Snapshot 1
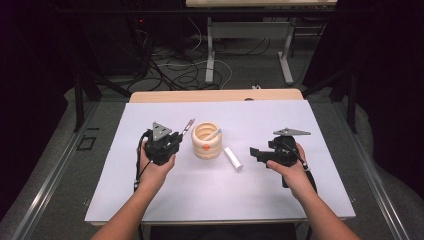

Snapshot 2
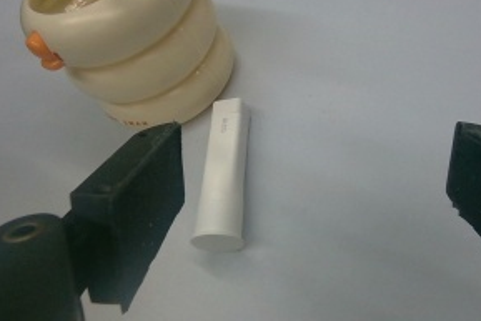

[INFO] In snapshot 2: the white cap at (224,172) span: 0.09m
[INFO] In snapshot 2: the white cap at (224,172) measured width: 0.02m
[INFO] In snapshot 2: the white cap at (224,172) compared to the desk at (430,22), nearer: the white cap
